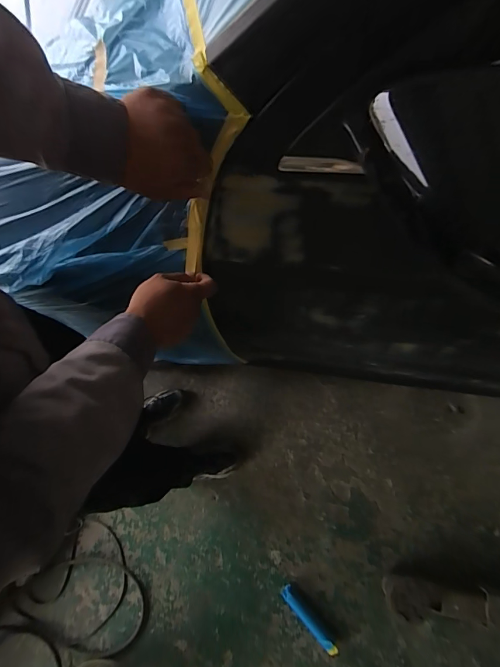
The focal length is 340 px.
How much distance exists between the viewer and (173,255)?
51.4cm

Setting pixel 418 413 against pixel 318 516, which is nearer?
pixel 318 516

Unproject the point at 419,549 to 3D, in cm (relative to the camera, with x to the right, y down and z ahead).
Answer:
(55.4, 70.9, 102.7)

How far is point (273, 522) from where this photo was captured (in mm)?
1082

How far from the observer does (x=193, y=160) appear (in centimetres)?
38.0

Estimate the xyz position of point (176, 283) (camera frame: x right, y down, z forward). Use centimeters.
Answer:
(-9.5, -6.2, 44.7)

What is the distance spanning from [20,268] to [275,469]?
0.950 metres

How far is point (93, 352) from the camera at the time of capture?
14.24 inches

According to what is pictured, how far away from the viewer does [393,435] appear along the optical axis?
1182 millimetres

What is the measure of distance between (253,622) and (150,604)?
0.326 m

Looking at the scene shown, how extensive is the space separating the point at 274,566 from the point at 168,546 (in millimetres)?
356

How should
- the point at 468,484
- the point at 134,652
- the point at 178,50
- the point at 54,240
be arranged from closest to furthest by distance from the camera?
the point at 178,50
the point at 54,240
the point at 134,652
the point at 468,484

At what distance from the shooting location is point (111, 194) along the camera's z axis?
1.574ft

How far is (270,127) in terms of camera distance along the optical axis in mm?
396

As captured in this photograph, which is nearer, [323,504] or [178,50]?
[178,50]

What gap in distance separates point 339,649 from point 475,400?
3.127 feet

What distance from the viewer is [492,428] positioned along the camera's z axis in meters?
1.178

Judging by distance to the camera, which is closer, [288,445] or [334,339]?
[334,339]

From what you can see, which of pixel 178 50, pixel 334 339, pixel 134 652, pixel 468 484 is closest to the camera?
pixel 178 50

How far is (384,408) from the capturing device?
120.1 centimetres

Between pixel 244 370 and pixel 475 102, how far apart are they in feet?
3.566

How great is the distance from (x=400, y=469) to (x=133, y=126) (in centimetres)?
122.7

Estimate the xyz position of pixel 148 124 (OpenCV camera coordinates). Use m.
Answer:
(-0.099, -0.201, 0.350)
